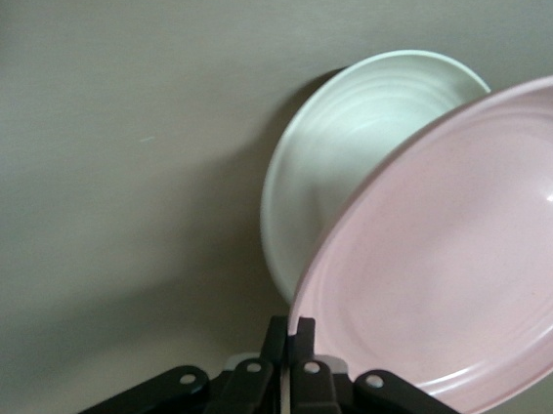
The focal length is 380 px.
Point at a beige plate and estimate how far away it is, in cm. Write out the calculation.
Position in the image: (342, 157)
Opposite edges: (262, 240), (437, 54)
Size in the image = √((437 − 262)² + (240 − 54)²) = 255 px
Physical size ≈ 15.9 cm
Depth = focal length × physical size ÷ size in the image = 380 × 15.9 ÷ 255 = 23.7 cm
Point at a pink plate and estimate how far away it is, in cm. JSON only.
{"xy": [478, 256], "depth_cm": 18.0}
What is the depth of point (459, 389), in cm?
20.8
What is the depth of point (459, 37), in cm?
26.6
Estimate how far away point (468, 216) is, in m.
0.167
